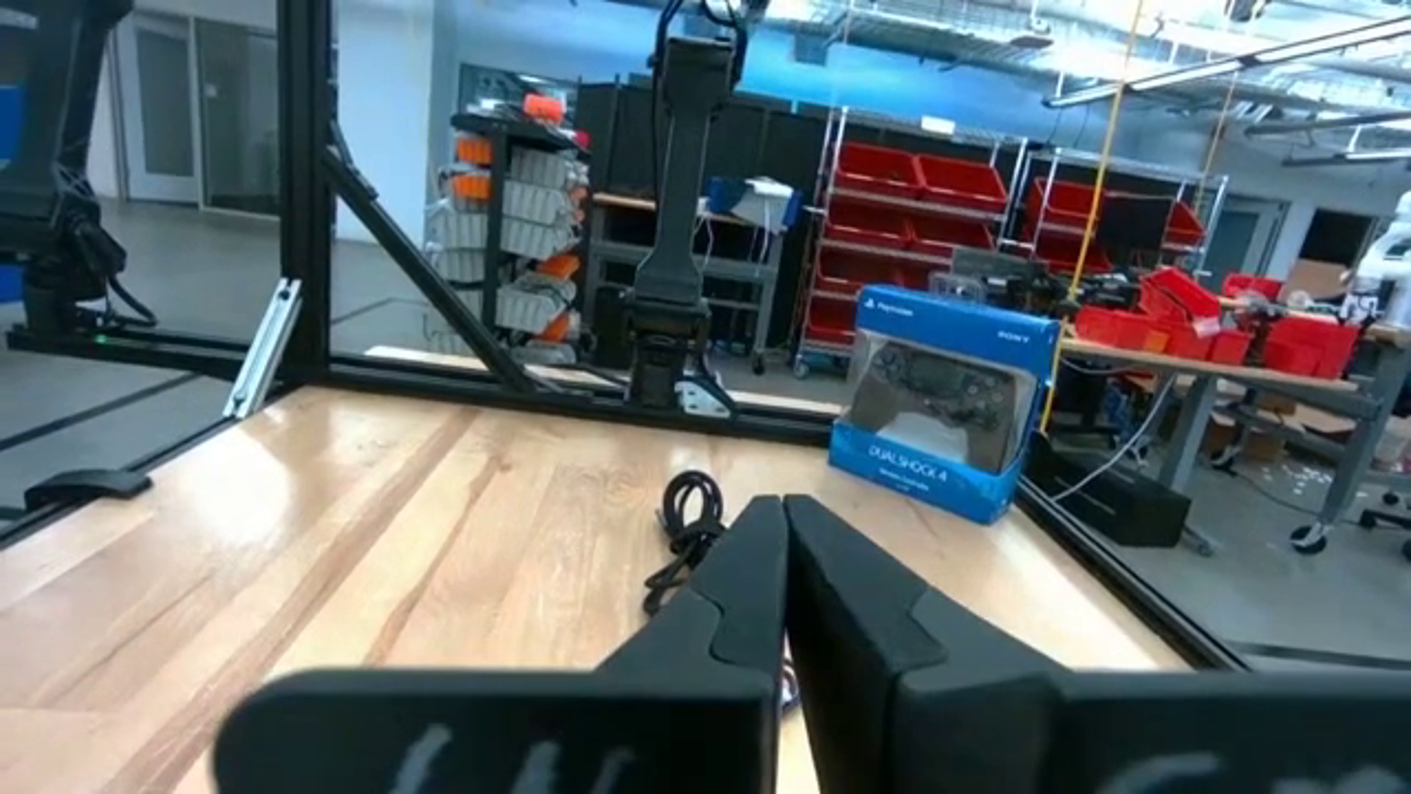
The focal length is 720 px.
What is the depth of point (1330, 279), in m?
3.004
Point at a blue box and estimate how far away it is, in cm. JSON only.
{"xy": [944, 409], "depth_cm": 65.1}
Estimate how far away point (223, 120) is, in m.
4.404
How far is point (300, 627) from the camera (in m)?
0.371
